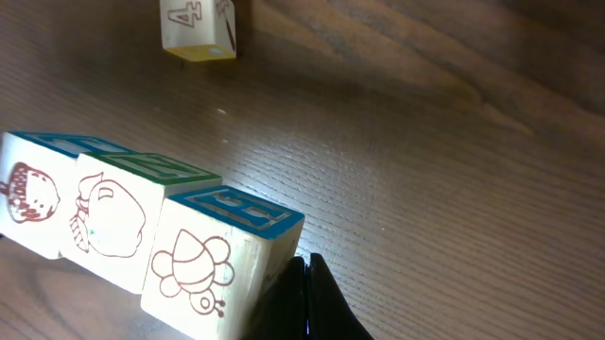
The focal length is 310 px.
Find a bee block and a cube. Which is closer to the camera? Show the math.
Bee block: pixel (228, 236), depth ≈ 7.5 cm
Cube: pixel (198, 22), depth ≈ 14.6 cm
Comparison: 7.5 < 14.6
Answer: bee block
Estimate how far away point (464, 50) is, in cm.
15.7
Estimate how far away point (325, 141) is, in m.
0.17
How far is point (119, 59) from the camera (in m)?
0.19
